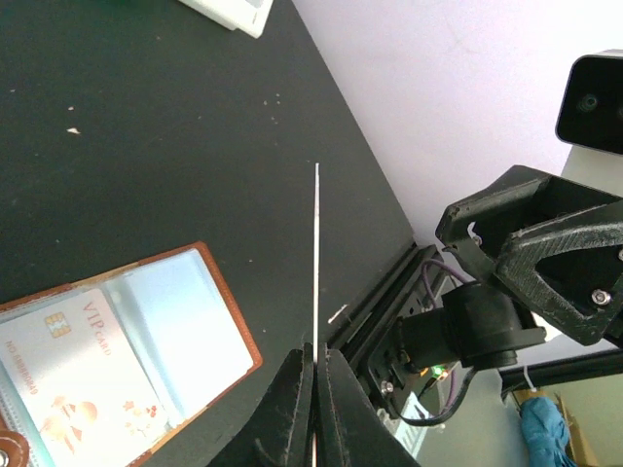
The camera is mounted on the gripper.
[INFO] measured depth of the pinkish-white card at <78, 370> (inches): 7.5
[INFO] est. distance pixel <577, 264> to the pinkish-white card at <78, 370> (inches): 9.7
[INFO] lens-to-pixel <77, 49> distance (inches): 10.9
[INFO] more remote of pixel <400, 175> and pixel <201, 223>: pixel <400, 175>
[INFO] range to pixel <577, 264> (inches): 6.7
